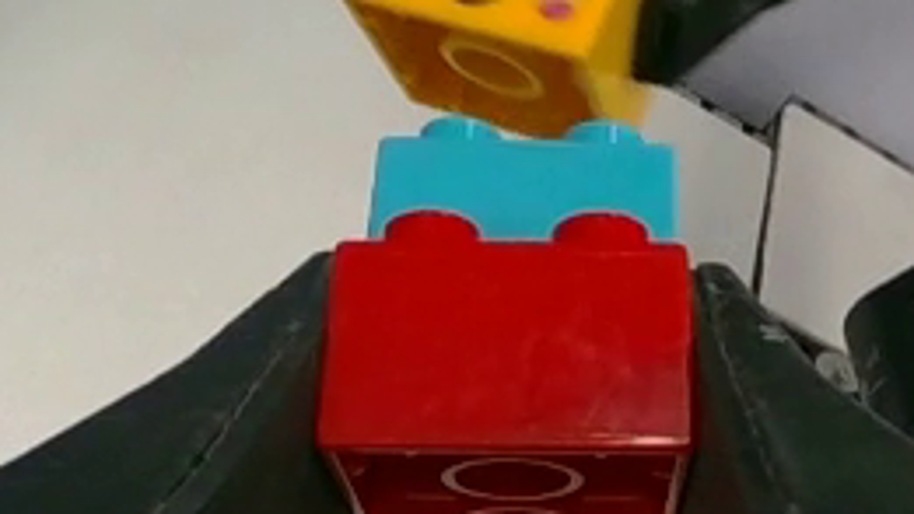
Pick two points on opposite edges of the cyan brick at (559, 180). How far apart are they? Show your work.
Physical span ~ 3.0 cm
Edge pixels: (377, 175), (678, 184)
Apparent span = sqrt((678 - 377)**2 + (184 - 175)**2) = 301 px
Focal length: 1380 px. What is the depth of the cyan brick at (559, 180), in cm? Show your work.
Distance = focal length * physical span / apparent span = 1380 * 3.0 / 301 = 13.8 cm
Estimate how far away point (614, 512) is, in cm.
12.6
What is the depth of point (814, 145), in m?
0.822
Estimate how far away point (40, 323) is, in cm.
49.7
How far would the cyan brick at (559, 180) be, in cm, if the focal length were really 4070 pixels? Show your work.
Distance = focal length * physical span / apparent span = 4070 * 3.0 / 301 = 40.6 cm
